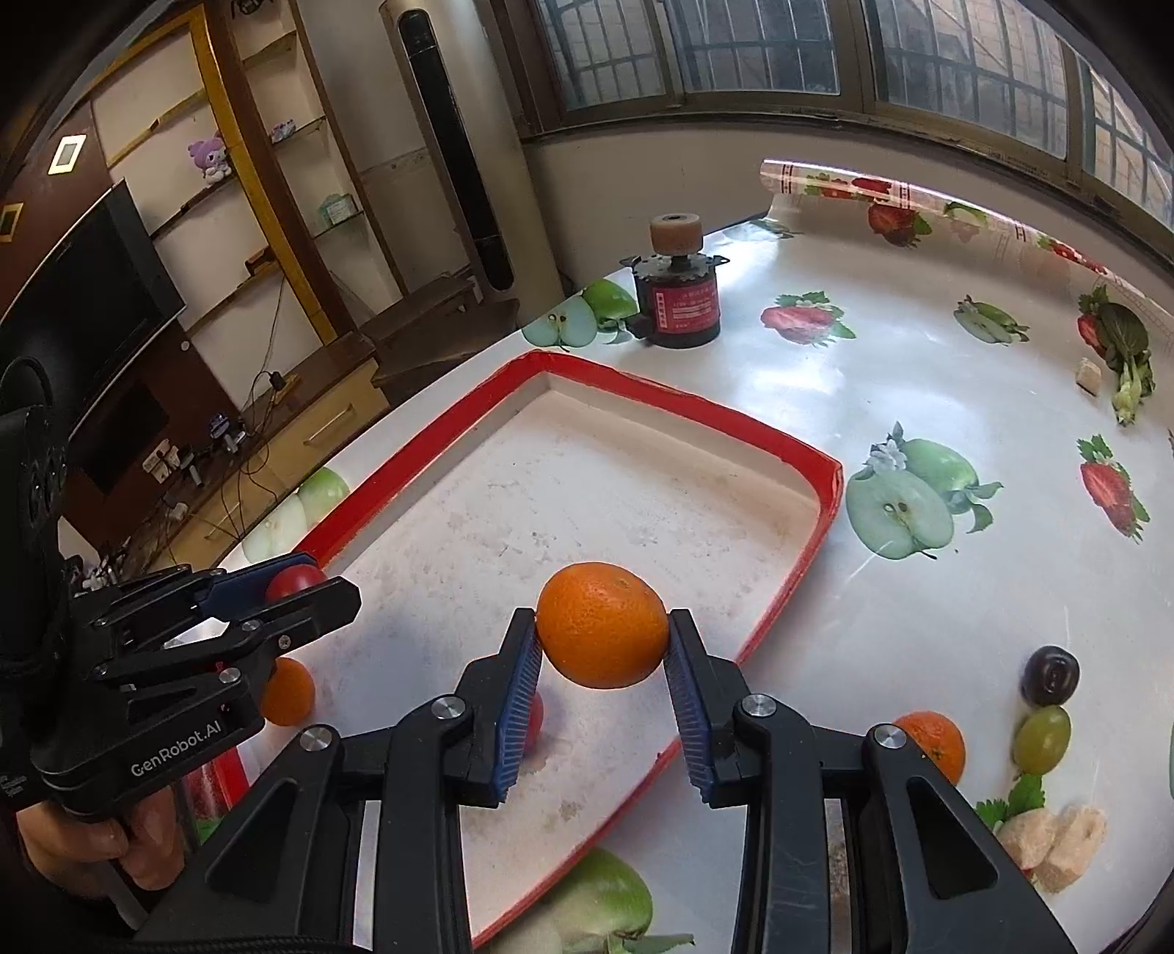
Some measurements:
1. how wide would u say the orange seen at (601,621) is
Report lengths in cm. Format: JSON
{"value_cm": 3.4}
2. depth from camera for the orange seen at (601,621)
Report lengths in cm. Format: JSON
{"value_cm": 10.7}
